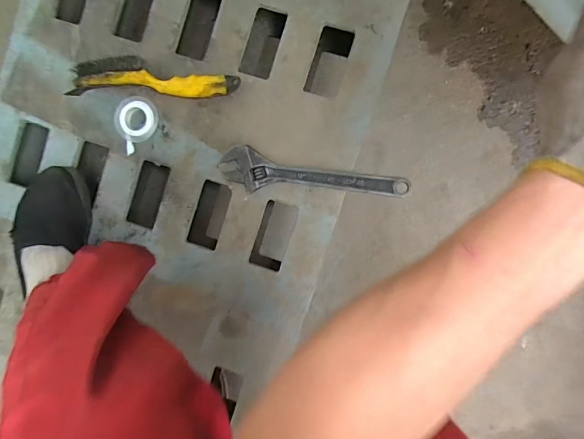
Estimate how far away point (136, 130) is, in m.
0.620
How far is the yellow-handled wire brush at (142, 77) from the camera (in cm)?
61.3
